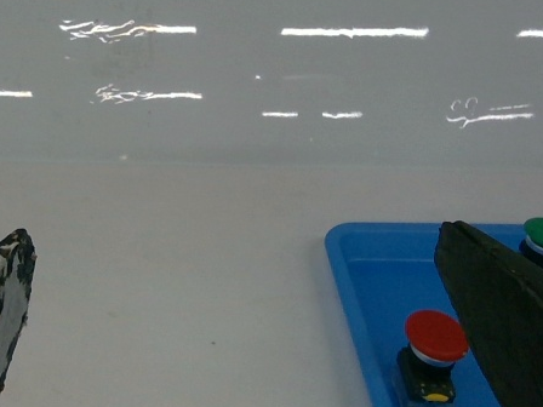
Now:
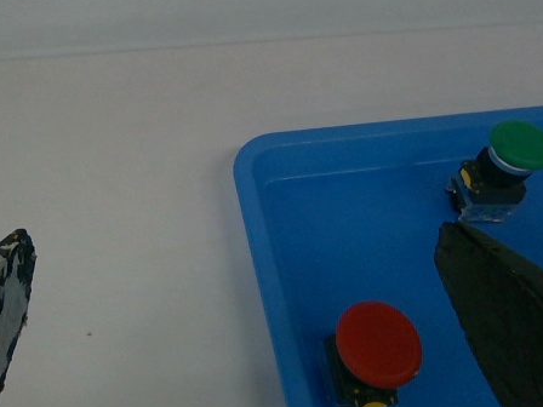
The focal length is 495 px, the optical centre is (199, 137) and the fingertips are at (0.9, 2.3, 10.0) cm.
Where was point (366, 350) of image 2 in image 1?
[427, 337]
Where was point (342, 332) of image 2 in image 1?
[409, 326]
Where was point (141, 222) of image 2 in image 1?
[252, 277]
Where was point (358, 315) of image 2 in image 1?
[419, 317]
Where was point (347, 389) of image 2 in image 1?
[415, 384]
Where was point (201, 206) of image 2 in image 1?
[299, 270]
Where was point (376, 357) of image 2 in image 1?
[435, 342]
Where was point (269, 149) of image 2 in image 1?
[353, 232]
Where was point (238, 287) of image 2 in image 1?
[328, 327]
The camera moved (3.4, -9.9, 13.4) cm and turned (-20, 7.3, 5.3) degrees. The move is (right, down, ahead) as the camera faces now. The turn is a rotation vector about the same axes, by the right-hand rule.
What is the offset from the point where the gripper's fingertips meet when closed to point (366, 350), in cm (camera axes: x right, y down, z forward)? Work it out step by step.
In image 1: (427, 337)
Lens distortion: small
Without the rotation = (427, 337) rotated by (20, -7.3, -5.3) degrees = (350, 133)
Parallax in y = 133 - 350 = -217 px
Pixels from centre = 133 - 137 = -4 px
Depth = (focal length * move down - pixels from centre * move ahead) / parallax = (495 * (-9.9) - (-4) * 13.4) / (-217) = (-4900.5 - (-53.6)) / (-217) = -4846.9 / (-217) = 22.3 cm
Right of the camera = (x - centre x) * depth / focal length = (366 - 199) * 22.3 / 495 = 7.5 cm
Down from the camera = (y - centre y) * depth / focal length = (350 - 137) * 22.3 / 495 = 9.6 cm
Offset = (right, down, depth) - fingertips = (7.5, 9.6, 22.3) - (0.9, 2.3, 10.0) = (6.6, 7.3, 12.3) cm
Between the fingers? no
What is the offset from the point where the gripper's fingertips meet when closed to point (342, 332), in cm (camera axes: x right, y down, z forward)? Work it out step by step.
In image 1: (409, 326)
Lens distortion: small
Without the rotation = (409, 326) rotated by (20, -7.3, -5.3) degrees = (335, 126)
Parallax in y = 126 - 332 = -206 px
Pixels from centre = 126 - 137 = -11 px
Depth = (focal length * move down - pixels from centre * move ahead) / parallax = (495 * (-9.9) - (-11) * 13.4) / (-206) = (-4900.5 - (-147.4)) / (-206) = -4753.1 / (-206) = 23.1 cm
Right of the camera = (x - centre x) * depth / focal length = (342 - 199) * 23.1 / 495 = 6.7 cm
Down from the camera = (y - centre y) * depth / focal length = (332 - 137) * 23.1 / 495 = 9.1 cm
Offset = (right, down, depth) - fingertips = (6.7, 9.1, 23.1) - (0.9, 2.3, 10.0) = (5.8, 6.8, 13.1) cm
Between the fingers? no
